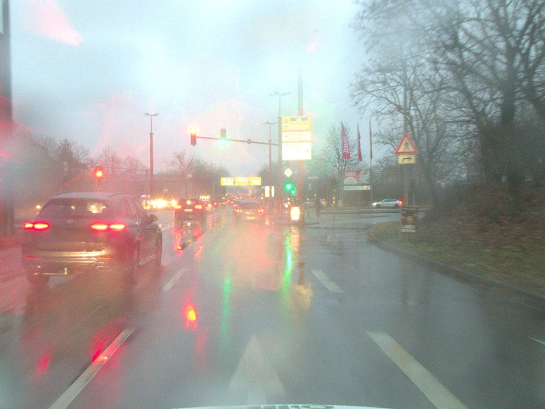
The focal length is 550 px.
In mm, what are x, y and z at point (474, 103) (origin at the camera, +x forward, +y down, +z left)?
(20446, -3541, -7468)

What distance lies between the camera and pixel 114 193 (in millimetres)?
8682

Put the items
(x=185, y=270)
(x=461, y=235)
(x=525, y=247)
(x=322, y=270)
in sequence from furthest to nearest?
(x=322, y=270)
(x=461, y=235)
(x=525, y=247)
(x=185, y=270)

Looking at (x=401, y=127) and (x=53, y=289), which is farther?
(x=401, y=127)

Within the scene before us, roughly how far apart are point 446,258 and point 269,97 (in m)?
25.9

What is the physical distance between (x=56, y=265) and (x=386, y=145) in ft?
45.7

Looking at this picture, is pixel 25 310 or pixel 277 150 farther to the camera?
pixel 277 150

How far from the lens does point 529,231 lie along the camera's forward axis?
52.8 feet

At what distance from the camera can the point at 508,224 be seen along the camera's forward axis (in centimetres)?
1770

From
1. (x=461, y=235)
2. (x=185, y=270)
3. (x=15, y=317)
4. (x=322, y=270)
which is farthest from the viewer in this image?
(x=322, y=270)

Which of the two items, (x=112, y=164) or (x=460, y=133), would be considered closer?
(x=112, y=164)

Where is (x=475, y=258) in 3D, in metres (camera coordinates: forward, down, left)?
(13.40, 1.25, -4.90)

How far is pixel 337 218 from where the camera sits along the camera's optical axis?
1496 inches

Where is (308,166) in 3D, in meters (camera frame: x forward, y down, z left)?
(38.07, -2.48, -2.48)

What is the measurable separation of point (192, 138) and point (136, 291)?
29.6 metres

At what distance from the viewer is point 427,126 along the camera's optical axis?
23.9 meters

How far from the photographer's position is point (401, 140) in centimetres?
1970

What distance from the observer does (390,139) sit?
19.8 meters

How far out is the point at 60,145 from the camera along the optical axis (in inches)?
339

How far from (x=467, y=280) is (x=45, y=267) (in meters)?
8.06

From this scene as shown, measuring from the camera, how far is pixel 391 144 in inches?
782

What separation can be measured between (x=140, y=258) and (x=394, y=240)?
13.0m

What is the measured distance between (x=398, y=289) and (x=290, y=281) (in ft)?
62.0
